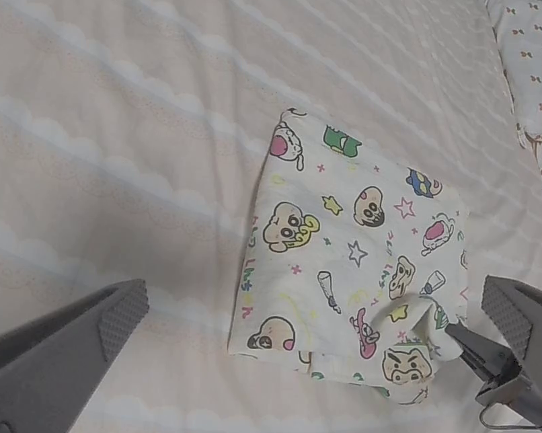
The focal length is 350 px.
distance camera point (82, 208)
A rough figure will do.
23 cm

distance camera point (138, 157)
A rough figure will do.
26 cm

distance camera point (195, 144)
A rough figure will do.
29 cm

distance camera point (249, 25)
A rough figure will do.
34 cm

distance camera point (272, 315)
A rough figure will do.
26 cm

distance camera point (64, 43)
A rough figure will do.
23 cm

